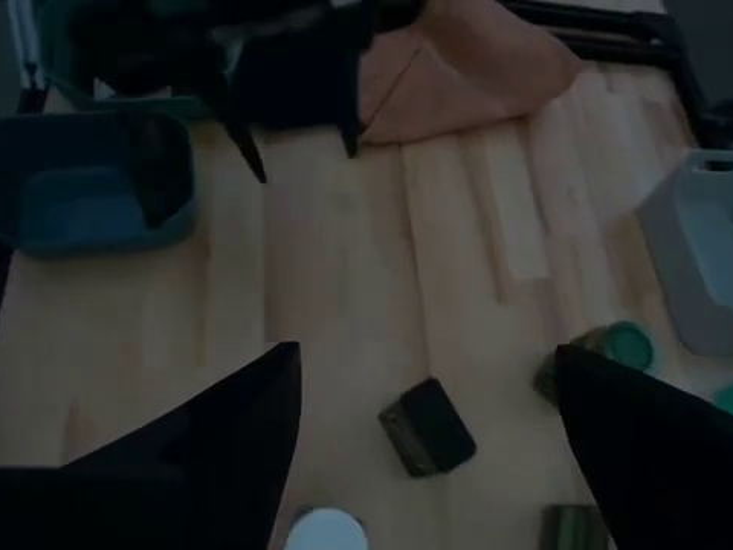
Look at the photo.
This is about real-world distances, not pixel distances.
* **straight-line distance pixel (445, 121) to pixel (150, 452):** 50.8 cm
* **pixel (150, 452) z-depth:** 6.2 cm
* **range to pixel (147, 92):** 30.2 cm
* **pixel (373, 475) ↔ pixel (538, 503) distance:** 13.7 cm
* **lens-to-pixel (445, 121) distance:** 52.3 cm
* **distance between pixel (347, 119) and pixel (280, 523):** 28.3 cm
